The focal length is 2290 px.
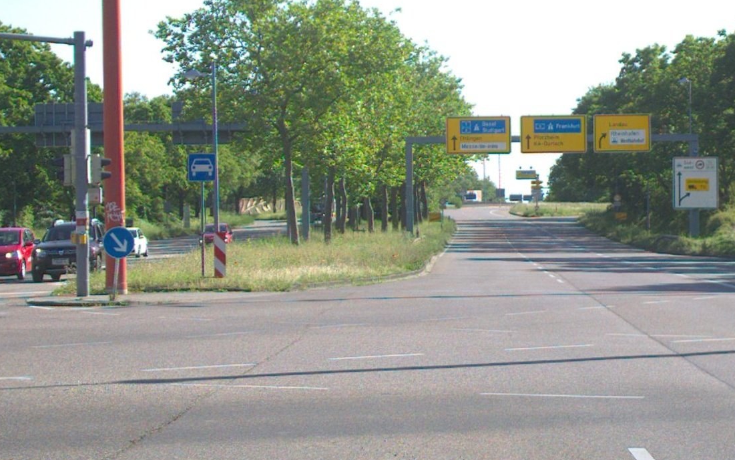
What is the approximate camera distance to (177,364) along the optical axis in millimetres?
24424

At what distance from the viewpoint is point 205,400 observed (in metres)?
19.7

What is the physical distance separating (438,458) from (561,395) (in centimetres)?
524

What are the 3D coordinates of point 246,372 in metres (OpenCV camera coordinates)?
(-1.22, 1.43, 23.15)

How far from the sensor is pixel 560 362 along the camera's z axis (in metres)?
25.1

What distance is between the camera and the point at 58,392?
810 inches

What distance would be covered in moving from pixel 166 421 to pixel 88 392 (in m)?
2.97

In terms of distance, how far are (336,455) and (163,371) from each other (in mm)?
8365

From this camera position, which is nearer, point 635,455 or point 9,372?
point 635,455

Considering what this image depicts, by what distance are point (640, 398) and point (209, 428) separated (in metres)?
4.42

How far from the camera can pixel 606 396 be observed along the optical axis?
20.0 m

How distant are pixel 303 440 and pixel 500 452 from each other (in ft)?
4.92

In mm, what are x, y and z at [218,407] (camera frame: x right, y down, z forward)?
(-1232, 1454, 18937)

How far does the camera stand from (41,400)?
19.7 metres

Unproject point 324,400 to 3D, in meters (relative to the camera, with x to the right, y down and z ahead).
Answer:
(-0.37, 1.45, 19.58)

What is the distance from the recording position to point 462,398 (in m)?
19.9

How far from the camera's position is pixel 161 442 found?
52.6 feet

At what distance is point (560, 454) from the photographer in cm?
1524

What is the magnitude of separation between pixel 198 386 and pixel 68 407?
8.10ft

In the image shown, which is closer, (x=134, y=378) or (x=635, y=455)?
(x=635, y=455)
